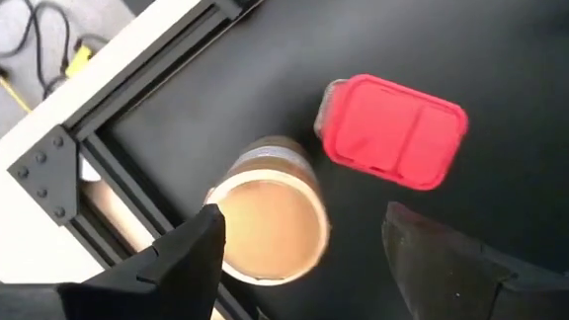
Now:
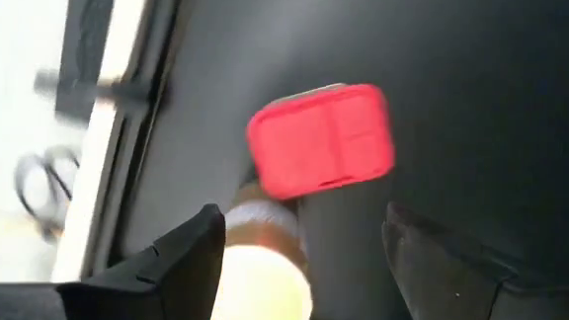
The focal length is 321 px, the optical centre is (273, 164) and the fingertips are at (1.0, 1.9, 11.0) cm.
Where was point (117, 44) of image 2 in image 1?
out of view
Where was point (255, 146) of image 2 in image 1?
[340, 104]
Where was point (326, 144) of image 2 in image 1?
[400, 137]
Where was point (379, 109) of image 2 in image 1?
[459, 135]
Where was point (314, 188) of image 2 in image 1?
[363, 167]
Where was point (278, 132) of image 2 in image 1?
[367, 102]
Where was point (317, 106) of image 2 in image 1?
[413, 101]
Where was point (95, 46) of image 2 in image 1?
out of view
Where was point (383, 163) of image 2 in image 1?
[433, 181]
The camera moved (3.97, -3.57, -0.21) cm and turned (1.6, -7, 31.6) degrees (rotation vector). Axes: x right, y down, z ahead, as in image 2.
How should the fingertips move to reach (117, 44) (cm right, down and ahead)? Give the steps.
Match in image 1: out of view, so can't triangulate
Estimated depth ~ 21.2 cm
Right of the camera ~ -10.5 cm
Down from the camera ~ -8.0 cm
Offset = (right, down, depth) - fingertips = (-10.5, -8.0, 21.2) - (1.0, 1.9, 11.0) = (-11.5, -9.9, 10.2) cm
Between the fingers? no
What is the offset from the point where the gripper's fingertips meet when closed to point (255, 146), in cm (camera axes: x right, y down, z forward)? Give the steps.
Match in image 1: (340, 104)
Lens distortion: small
Without the rotation = (340, 104) rotated by (-1.6, 7, -31.6) degrees = (339, 74)
Shift in x = 339 - 255 = 84 px
Pixels from centre = 339 - 273 = 66 px
Depth = (focal length * move right - pixels from centre * move ahead) / shift = (321 * 3.97 - 66 * (-0.21)) / 84 = (1274.37 - (-13.86)) / 84 = 1288.23 / 84 = 15.3 cm
Right of the camera = (x - centre x) * depth / focal length = (255 - 273) * 15.3 / 321 = -0.9 cm
Down from the camera = (y - centre y) * depth / focal length = (146 - 164) * 15.3 / 321 = -0.9 cm
Offset = (right, down, depth) - fingertips = (-0.9, -0.9, 15.3) - (1.0, 1.9, 11.0) = (-1.9, -2.8, 4.3) cm
Between the fingers? no
